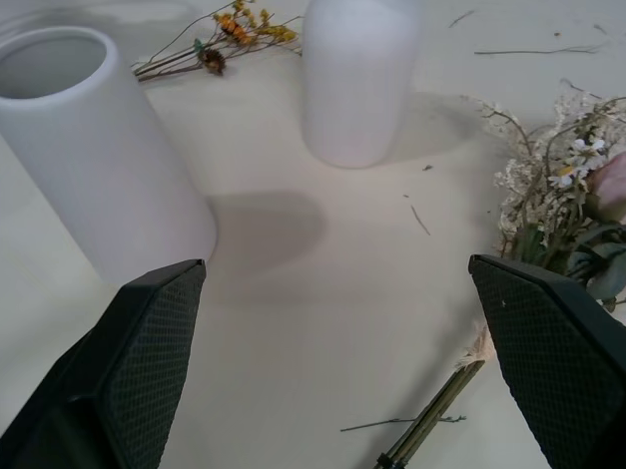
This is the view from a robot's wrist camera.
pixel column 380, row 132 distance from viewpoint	30 cm
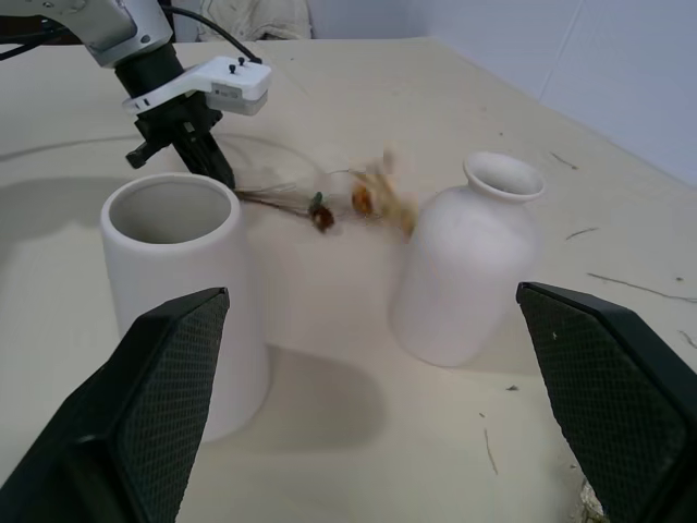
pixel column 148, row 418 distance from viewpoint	6 cm
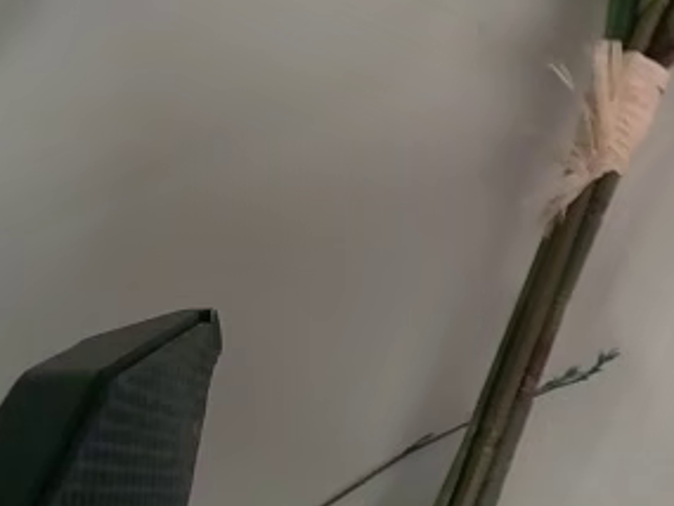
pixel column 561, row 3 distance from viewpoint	21 cm
